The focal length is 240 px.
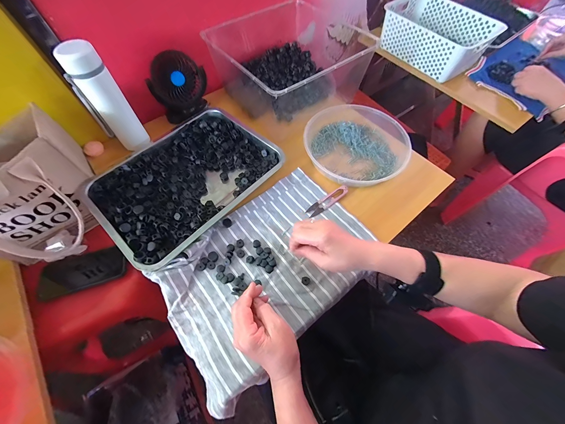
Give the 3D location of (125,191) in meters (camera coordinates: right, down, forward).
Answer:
(-0.312, -0.040, 0.479)

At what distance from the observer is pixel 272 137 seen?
1.932 feet

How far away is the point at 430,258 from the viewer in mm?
353

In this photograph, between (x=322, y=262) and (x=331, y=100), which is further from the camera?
(x=331, y=100)

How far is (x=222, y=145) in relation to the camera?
54.5cm

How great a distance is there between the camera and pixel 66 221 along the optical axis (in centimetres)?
49.0

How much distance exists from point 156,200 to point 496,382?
0.54 meters

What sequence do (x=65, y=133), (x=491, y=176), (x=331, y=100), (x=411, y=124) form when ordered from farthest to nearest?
(x=411, y=124) > (x=491, y=176) > (x=331, y=100) > (x=65, y=133)

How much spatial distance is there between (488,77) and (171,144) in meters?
0.94

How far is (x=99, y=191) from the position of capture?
0.47 meters

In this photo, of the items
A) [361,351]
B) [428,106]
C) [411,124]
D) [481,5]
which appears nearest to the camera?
[361,351]

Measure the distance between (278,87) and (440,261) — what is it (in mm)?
546

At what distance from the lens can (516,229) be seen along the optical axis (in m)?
1.04

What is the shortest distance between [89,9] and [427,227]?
1.23 metres

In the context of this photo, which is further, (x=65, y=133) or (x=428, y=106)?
(x=428, y=106)

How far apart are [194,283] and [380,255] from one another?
308 millimetres

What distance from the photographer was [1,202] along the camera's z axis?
38.3cm

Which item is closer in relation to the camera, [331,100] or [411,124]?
[331,100]

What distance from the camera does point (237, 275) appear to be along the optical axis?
0.42 metres

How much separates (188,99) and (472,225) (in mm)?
1208

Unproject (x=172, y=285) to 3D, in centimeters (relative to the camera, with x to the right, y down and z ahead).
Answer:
(-18.0, 12.0, 39.3)

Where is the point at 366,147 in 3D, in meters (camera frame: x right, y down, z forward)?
(0.191, -0.146, 0.550)

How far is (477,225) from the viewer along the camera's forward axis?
3.466 ft
